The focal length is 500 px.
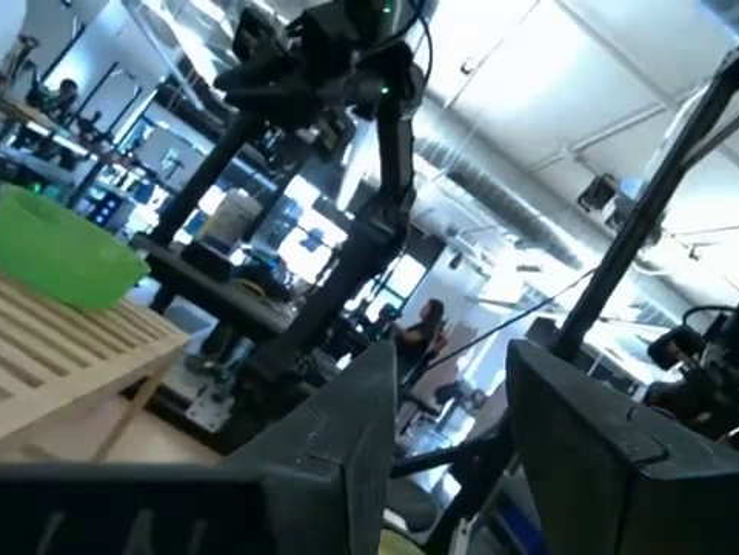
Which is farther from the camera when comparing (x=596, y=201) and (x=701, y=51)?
(x=596, y=201)

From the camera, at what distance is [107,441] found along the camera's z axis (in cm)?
51.3

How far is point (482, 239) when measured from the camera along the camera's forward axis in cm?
488.4

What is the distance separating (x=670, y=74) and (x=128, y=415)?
10.516 feet

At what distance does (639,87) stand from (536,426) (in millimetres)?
3448

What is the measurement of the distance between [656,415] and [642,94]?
137.09 inches

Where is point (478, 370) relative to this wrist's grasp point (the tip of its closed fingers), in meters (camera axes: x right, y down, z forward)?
(0.985, 0.838, 4.414)

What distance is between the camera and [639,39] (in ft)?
8.61

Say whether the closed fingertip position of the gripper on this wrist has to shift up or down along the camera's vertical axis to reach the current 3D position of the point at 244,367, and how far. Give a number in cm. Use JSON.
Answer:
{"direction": "down", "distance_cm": 11.7}

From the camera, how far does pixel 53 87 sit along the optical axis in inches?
156.42

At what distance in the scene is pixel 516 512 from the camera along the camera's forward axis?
3.03 metres

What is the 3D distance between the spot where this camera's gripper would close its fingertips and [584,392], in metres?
0.04

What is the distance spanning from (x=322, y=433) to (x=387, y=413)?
0.072 feet

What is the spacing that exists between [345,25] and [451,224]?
4.44 m

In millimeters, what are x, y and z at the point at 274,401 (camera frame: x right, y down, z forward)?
(-141, 187, 763)

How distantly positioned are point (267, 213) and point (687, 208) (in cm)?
338.0

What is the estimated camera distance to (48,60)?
3923 millimetres

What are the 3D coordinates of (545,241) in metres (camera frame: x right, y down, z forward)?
(1.665, -0.340, 4.590)

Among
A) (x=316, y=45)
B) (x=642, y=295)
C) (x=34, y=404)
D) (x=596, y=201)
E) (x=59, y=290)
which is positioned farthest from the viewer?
(x=642, y=295)

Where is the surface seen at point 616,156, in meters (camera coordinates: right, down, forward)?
(1.831, -0.895, 3.554)

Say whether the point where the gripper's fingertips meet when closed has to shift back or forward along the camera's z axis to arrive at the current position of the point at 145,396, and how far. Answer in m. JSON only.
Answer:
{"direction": "forward", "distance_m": 0.411}

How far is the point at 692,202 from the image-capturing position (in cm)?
344.2

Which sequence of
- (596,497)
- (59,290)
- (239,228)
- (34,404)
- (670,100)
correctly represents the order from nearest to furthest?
(596,497) → (34,404) → (59,290) → (239,228) → (670,100)

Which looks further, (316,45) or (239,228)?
(239,228)

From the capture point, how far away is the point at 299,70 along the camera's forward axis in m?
0.51

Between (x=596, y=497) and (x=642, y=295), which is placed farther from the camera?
(x=642, y=295)

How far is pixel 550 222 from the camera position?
4.33 meters
